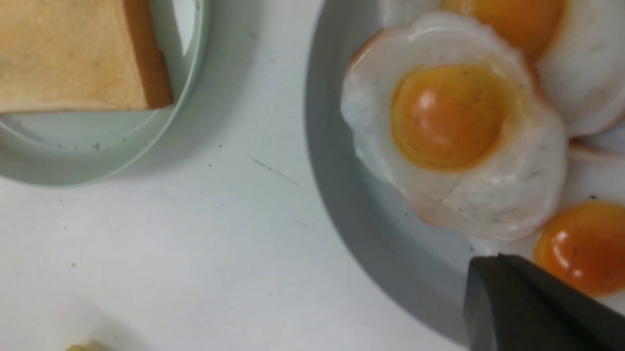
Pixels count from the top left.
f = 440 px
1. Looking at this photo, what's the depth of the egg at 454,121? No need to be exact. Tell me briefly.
Depth: 153 millimeters.
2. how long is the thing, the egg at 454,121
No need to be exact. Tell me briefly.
Maybe 94 millimeters.
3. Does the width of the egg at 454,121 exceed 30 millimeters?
Yes.
